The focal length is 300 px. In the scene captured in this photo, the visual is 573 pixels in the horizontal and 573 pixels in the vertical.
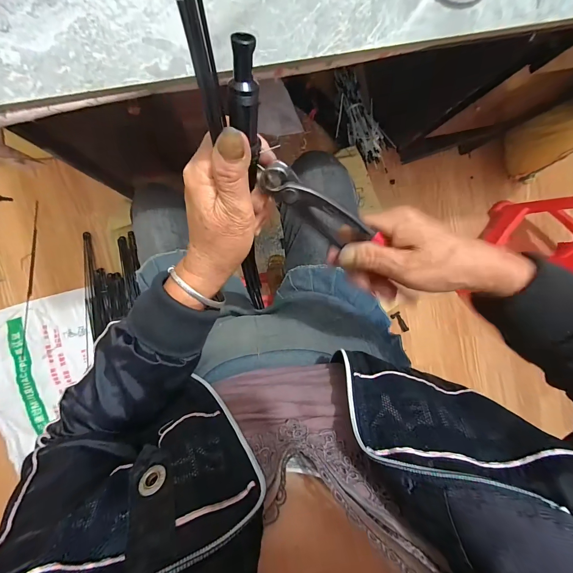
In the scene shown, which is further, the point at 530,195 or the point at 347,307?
the point at 530,195

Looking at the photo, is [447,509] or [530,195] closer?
[447,509]

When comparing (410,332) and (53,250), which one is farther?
(410,332)

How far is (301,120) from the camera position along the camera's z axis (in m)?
1.064

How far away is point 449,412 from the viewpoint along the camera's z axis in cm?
21.1

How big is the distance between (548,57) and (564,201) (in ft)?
2.039

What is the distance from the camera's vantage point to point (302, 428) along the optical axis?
0.754ft

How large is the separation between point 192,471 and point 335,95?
1.185 m

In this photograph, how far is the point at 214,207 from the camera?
0.687ft

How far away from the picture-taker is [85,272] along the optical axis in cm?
104.0

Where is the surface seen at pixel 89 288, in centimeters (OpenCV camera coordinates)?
(-69.9, 0.9, 105.1)

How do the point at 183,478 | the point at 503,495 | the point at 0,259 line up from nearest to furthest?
the point at 503,495 → the point at 183,478 → the point at 0,259

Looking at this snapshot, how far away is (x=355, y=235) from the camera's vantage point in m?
0.255

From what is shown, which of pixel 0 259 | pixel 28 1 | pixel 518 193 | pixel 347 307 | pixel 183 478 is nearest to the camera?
pixel 183 478

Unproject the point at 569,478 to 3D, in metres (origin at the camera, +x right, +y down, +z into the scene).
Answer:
(0.146, 0.099, 0.153)

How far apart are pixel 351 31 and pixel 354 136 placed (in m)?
0.834

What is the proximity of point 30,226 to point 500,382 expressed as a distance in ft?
6.266

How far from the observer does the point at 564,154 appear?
0.925 metres

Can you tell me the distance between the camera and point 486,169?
3.904ft

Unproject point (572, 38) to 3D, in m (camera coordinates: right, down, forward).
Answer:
(0.450, -0.391, 0.466)

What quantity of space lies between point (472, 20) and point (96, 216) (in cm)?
113.6

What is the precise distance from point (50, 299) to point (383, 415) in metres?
1.216

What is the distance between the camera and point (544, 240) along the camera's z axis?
1.259m
